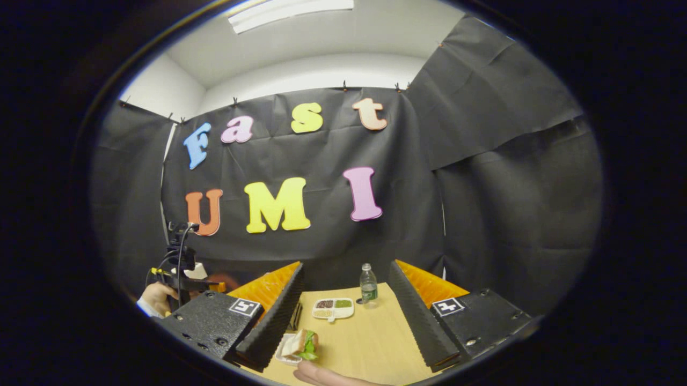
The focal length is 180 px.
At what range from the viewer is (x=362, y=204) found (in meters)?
0.853

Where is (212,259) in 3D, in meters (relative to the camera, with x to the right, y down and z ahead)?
(-0.790, 0.424, 0.734)

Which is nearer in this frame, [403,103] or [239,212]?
[239,212]

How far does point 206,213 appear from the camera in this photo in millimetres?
775

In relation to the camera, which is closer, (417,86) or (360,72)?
(417,86)

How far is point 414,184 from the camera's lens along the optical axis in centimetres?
89.0

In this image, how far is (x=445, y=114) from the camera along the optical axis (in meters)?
0.683

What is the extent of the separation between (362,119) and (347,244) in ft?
2.621

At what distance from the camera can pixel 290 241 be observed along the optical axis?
2.667ft

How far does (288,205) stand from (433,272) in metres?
0.934

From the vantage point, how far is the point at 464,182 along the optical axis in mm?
653

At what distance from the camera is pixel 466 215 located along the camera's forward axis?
0.653m

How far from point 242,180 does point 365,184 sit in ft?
2.219

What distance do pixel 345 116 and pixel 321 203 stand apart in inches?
23.64

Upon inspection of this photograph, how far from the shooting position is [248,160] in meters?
0.853

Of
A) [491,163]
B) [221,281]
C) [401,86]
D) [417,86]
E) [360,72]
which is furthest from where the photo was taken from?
[360,72]

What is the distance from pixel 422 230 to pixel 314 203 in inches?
23.34

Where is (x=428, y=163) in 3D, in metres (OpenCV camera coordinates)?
(0.487, -0.220, 0.906)

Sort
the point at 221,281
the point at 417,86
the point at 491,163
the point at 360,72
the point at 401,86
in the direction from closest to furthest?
the point at 491,163 < the point at 221,281 < the point at 417,86 < the point at 401,86 < the point at 360,72

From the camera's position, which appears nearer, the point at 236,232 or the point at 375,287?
the point at 375,287

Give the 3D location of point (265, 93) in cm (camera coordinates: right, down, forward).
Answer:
(-59.2, -87.5, 97.2)

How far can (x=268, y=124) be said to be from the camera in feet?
2.913

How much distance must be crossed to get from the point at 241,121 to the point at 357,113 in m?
0.743
